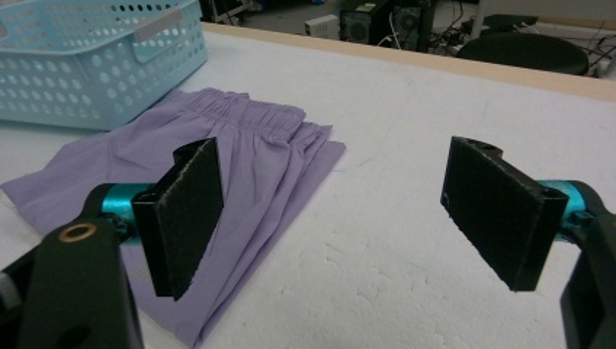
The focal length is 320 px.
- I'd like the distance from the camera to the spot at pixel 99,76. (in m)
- I'd estimate 0.303 meters.
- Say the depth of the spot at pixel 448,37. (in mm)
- I'd say 1853 millimeters.
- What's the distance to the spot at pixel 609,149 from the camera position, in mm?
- Around 255 millimeters.
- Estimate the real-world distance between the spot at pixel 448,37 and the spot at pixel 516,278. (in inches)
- Roughly 83.2 inches in a straight line.
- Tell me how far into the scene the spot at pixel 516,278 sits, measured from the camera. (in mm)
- Estimated at 81 millimeters.
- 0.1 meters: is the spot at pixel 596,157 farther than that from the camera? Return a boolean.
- true
